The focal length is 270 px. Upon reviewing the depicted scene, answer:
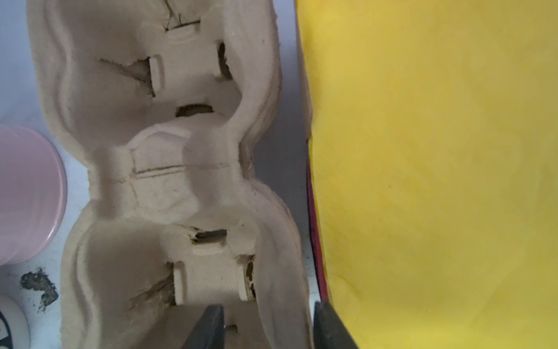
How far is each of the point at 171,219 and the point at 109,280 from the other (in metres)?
0.046

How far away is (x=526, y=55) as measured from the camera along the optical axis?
0.350 ft

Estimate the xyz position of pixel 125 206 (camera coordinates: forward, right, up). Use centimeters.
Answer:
(11.6, -6.9, -1.3)

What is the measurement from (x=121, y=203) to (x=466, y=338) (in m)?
0.150

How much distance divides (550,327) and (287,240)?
0.103m

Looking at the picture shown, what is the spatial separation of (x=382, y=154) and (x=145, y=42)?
5.48 inches

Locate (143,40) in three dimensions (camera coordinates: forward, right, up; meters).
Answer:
(0.145, -0.078, 0.072)

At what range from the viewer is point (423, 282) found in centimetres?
11.0

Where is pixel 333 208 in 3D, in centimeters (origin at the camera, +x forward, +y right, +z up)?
(11.2, 2.2, -1.3)

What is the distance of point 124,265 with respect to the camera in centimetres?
12.8

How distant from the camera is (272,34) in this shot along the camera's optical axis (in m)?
0.099

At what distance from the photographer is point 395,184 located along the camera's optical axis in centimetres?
11.0

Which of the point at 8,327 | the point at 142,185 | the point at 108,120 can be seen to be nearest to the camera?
the point at 142,185

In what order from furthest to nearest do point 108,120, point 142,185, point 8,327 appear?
1. point 8,327
2. point 108,120
3. point 142,185

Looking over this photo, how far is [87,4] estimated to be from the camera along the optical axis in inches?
4.71

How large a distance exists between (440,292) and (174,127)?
0.124 metres

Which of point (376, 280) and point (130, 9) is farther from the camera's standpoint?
point (130, 9)

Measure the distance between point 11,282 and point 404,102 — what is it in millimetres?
271

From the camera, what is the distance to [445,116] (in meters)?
0.109

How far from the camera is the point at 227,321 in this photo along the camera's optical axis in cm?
14.2

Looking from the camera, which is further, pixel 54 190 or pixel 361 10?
pixel 54 190

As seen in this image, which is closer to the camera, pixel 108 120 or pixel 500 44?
pixel 500 44

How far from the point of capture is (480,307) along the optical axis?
4.26 inches
